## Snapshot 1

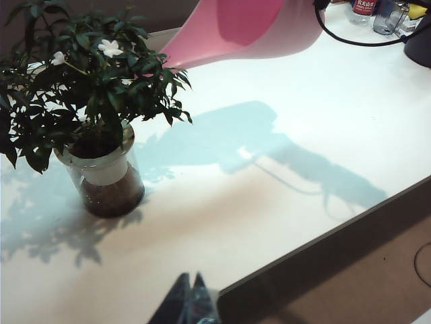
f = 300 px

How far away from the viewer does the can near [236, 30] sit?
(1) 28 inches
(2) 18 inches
2
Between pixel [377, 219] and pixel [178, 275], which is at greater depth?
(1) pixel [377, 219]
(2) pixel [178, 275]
1
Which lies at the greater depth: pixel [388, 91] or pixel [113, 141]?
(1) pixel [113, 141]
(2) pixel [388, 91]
2
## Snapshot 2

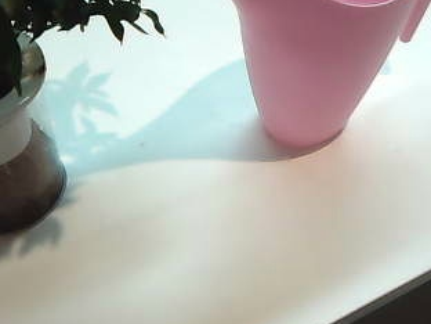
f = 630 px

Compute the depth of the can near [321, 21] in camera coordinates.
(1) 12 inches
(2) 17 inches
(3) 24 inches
2
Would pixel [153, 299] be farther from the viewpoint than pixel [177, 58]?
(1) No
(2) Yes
1
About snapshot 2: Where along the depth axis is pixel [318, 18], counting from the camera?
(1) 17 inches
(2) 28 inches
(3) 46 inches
1
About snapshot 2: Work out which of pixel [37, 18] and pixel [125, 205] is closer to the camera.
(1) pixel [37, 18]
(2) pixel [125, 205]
1
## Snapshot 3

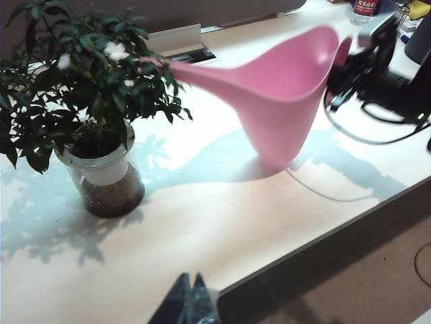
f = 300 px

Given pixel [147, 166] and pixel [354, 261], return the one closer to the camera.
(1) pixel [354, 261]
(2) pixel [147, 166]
2
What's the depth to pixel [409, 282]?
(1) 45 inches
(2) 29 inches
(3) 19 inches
1
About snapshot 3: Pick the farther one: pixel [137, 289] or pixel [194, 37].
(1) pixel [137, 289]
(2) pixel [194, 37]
2
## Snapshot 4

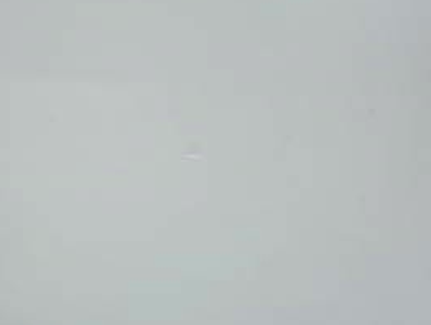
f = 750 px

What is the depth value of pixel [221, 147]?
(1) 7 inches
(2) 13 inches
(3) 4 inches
2
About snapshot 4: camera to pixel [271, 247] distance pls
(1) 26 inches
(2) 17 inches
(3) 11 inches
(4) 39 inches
3
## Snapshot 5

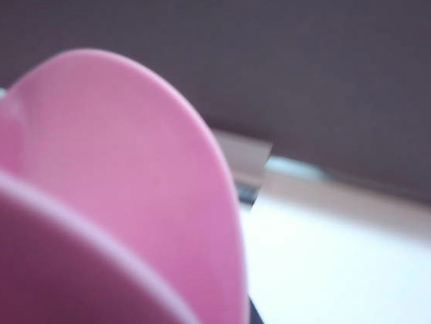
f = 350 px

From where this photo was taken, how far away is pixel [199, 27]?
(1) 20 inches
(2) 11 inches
1
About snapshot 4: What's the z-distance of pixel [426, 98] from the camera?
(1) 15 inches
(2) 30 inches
1
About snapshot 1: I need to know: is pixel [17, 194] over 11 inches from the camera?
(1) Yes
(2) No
1
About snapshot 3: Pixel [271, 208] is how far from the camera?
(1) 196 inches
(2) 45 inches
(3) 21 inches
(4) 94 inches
3
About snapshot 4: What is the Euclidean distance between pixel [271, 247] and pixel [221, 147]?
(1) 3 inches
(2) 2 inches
2
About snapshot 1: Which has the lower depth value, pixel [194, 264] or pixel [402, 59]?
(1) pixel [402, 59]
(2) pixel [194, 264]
2
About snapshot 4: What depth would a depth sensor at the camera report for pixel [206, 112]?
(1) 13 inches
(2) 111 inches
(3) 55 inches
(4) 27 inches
1
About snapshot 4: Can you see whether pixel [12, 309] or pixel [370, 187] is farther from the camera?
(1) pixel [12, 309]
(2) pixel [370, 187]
2
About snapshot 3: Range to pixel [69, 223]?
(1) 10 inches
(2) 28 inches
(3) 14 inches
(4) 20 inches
4
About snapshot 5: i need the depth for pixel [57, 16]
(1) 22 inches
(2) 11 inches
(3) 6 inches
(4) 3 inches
1
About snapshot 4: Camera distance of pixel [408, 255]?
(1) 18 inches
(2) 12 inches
2
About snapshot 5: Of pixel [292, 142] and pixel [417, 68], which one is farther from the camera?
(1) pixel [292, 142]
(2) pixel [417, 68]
1
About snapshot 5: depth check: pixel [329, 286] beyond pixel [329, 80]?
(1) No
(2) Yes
1
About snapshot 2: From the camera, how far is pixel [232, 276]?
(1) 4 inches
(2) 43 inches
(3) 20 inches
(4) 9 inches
3
